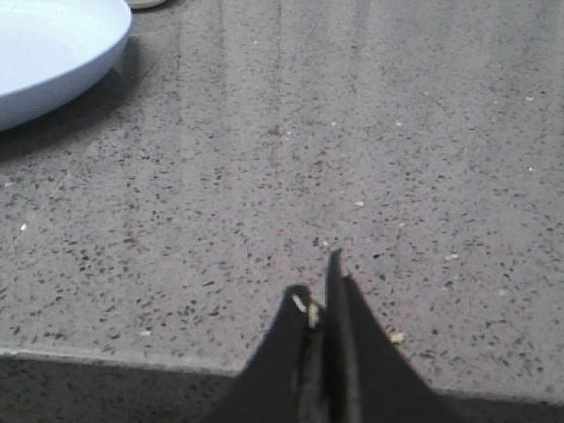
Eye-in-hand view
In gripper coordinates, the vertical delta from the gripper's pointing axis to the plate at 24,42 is 1.3 centimeters up.
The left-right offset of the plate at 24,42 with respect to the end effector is 18.6 centimeters to the left.
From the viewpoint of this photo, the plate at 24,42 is 37.4 centimeters away.
